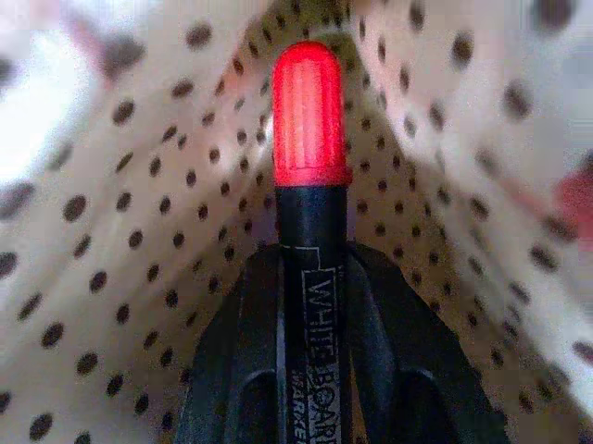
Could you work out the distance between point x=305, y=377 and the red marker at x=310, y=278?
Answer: about 2.5 centimeters
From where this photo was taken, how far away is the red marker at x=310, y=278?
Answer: about 8.6 centimeters
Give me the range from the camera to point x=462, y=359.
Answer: about 6.2 centimeters
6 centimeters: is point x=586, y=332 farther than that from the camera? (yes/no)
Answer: yes
